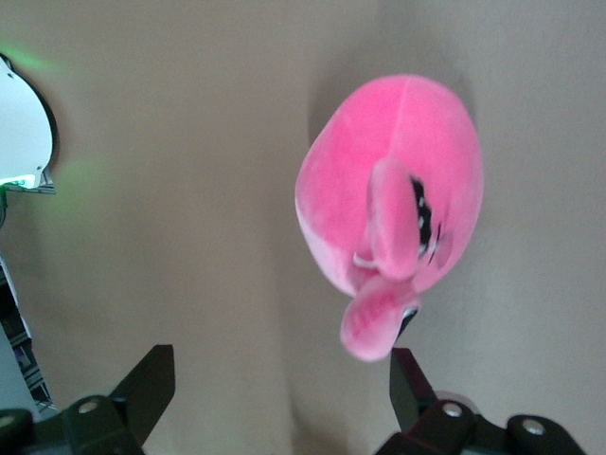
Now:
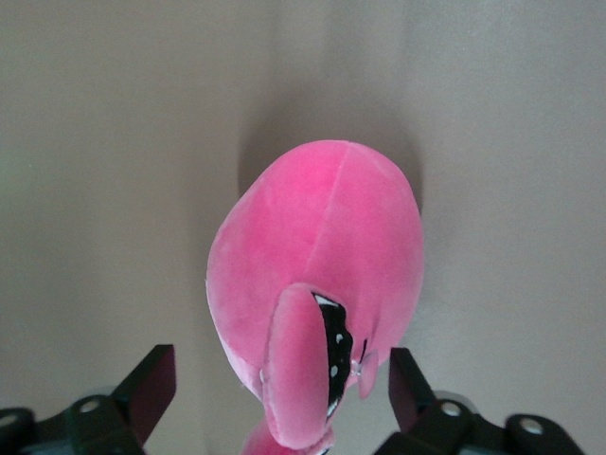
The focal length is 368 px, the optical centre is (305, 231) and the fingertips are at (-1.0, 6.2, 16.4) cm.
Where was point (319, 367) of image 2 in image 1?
[412, 210]
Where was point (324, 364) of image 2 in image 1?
[414, 210]
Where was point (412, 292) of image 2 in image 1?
[475, 191]
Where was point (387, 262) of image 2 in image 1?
[452, 156]
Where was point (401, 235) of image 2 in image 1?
[461, 139]
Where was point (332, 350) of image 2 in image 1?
[418, 207]
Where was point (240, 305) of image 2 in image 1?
[332, 204]
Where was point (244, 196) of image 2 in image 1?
[324, 128]
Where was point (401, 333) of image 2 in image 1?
[468, 229]
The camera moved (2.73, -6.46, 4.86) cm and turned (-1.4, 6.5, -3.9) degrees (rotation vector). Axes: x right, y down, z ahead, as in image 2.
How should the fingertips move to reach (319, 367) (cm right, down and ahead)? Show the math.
Match in image 1: (412, 210)
Lens distortion: small
Corrected for the turn = (412, 210) rotated by (1.4, -6.5, 3.9) degrees = (370, 207)
Disparity in y = 207 - 367 = -160 px
Pixels from centre = 207 - 231 = -24 px
Depth = (focal length × move down - pixels from centre × move ahead) / disparity = (368 × (-6.46) - (-24) × 4.86) / (-160) = (-2377.28 - (-116.64)) / (-160) = -2260.64 / (-160) = 14.1 cm
Right of the camera = (x - centre x) × depth / focal length = (319 - 305) × 14.1 / 368 = 0.5 cm
Down from the camera = (y - centre y) × depth / focal length = (367 - 231) × 14.1 / 368 = 5.2 cm
From the fingertips = (right, down, depth) - fingertips = (0.5, 5.2, 14.1) - (-1.0, 6.2, 16.4) = (1.5, -1.0, -2.3) cm
Between the fingers? maybe
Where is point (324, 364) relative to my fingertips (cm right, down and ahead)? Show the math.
Match in image 1: (414, 210)
Lens distortion: small
Corrected for the turn = (414, 210) rotated by (1.4, -6.5, 3.9) degrees = (371, 208)
Disparity in y = 208 - 364 = -156 px
Pixels from centre = 208 - 231 = -23 px
Depth = (focal length × move down - pixels from centre × move ahead) / disparity = (368 × (-6.46) - (-23) × 4.86) / (-156) = (-2377.28 - (-111.78)) / (-156) = -2265.5 / (-156) = 14.5 cm
Right of the camera = (x - centre x) × depth / focal length = (324 - 305) × 14.5 / 368 = 0.7 cm
Down from the camera = (y - centre y) × depth / focal length = (364 - 231) × 14.5 / 368 = 5.2 cm
From the fingertips = (right, down, depth) - fingertips = (0.7, 5.2, 14.5) - (-1.0, 6.2, 16.4) = (1.7, -1.0, -1.9) cm
Between the fingers? maybe
